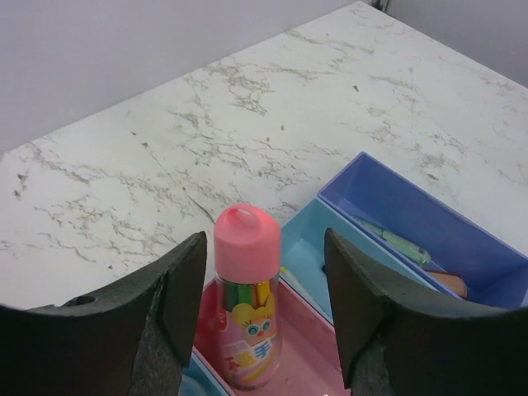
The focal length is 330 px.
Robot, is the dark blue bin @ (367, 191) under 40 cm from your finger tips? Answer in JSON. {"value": true}
